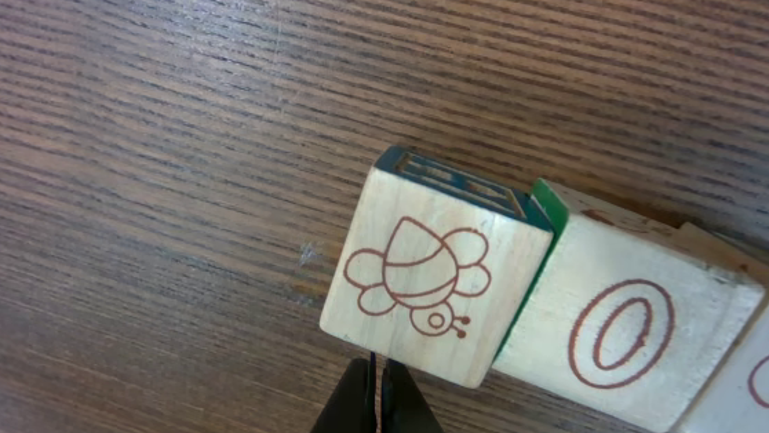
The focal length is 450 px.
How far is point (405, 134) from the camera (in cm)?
9.5
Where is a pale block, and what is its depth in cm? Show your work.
Location: (451, 236)
Edges: (348, 234), (521, 300)
Size in the image = √((521 - 348)² + (300 - 234)²) = 185 px
Physical size ≈ 2.9 cm
Distance = focal length × physical size / size in the image = 450 × 2.9 / 185 = 7.1 cm
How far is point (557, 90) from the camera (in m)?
0.09
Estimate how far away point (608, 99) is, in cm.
8.7
